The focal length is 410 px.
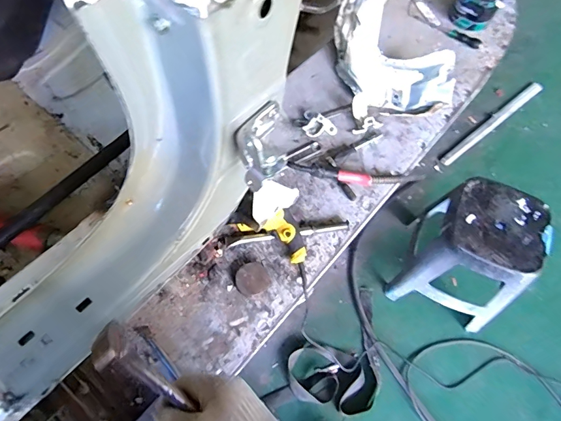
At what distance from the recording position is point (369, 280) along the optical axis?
162.0cm

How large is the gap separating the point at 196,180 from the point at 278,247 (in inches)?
22.92

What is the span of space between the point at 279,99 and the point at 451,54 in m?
0.991

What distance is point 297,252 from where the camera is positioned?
3.408 ft

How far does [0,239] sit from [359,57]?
1.126 meters

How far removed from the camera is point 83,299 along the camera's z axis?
1.790 ft

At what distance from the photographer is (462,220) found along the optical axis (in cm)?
124.4

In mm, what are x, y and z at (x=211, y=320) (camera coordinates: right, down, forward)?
(-166, 263, 990)

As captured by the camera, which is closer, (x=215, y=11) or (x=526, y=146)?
(x=215, y=11)

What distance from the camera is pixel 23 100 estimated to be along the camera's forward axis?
796 mm

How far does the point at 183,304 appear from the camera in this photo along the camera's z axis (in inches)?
39.48

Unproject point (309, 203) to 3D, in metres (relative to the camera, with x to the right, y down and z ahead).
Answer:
(0.082, -0.020, 1.144)

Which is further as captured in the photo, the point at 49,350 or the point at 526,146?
the point at 526,146

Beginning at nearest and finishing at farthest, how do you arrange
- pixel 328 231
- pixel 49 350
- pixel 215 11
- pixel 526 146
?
pixel 215 11 → pixel 49 350 → pixel 328 231 → pixel 526 146

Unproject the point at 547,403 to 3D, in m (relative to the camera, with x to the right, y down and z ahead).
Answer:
(0.921, 0.664, 1.414)

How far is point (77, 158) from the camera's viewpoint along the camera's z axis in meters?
0.749

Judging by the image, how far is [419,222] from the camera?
1610 millimetres

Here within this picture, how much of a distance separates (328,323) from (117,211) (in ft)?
3.686

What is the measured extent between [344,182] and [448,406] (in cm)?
92.3

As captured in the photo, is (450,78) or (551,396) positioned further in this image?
(551,396)

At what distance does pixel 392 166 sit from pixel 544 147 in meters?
1.191

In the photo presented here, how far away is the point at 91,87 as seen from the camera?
813 millimetres

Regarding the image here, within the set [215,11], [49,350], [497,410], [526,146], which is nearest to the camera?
[215,11]
